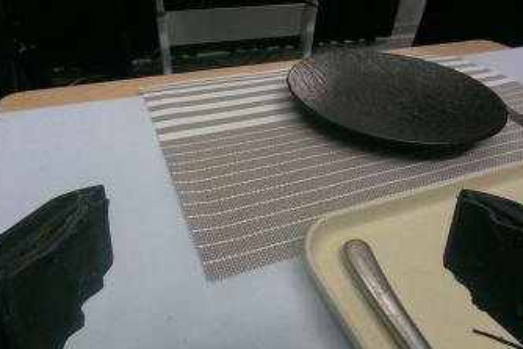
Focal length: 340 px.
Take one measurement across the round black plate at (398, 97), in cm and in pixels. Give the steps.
True size ≈ 20.0 cm
Opposite edges: (289, 80), (507, 116)
Size in the image = √((507 - 289)² + (116 - 80)²) = 221 px
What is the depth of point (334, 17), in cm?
228.0
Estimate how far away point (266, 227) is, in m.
0.220
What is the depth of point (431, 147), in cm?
30.0
